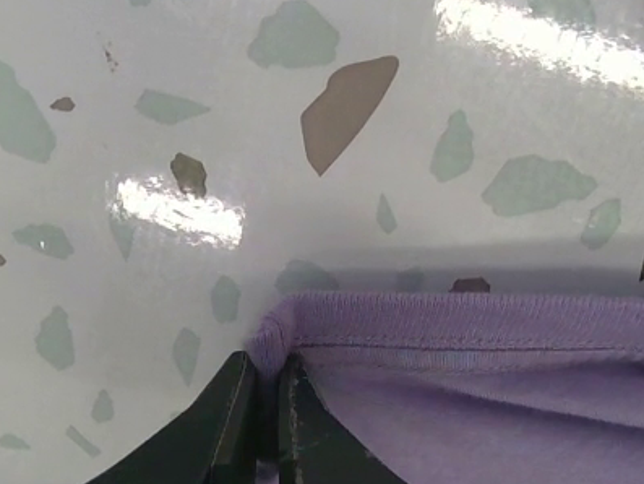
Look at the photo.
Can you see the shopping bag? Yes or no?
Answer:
No
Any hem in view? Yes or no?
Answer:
Yes
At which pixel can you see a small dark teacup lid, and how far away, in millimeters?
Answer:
Small dark teacup lid not visible
